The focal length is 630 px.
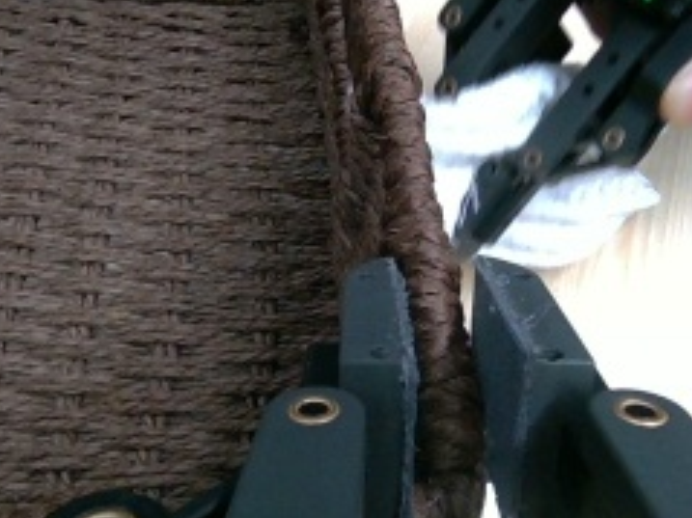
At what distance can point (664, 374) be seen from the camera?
225mm

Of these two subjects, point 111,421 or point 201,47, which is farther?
point 201,47

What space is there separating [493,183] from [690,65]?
0.192ft

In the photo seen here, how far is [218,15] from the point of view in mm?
286

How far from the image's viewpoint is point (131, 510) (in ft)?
0.203

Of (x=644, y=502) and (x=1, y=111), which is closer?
(x=644, y=502)

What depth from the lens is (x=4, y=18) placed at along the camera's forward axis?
0.915ft

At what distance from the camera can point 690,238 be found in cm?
25.8

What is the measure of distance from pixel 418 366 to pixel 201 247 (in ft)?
0.510

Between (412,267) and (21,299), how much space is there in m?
0.167

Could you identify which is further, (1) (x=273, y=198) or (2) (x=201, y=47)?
(2) (x=201, y=47)

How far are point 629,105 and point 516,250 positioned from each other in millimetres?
66

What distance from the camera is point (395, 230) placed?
122 mm

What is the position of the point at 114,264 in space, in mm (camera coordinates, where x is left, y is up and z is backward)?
(83, -2, -231)

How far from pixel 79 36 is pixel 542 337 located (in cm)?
26.4

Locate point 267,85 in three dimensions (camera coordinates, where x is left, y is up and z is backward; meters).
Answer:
(0.033, 0.074, -0.271)

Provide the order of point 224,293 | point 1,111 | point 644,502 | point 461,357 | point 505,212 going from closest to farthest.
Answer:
point 644,502 → point 461,357 → point 505,212 → point 224,293 → point 1,111

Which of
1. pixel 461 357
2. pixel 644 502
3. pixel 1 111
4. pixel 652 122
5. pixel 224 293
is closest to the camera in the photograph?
pixel 644 502

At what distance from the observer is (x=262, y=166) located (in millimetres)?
253

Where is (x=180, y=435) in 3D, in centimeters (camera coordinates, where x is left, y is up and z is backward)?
(5.0, -5.4, -19.5)

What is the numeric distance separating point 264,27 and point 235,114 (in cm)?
4.9

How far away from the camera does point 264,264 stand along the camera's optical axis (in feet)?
0.762

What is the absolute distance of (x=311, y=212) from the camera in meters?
0.242
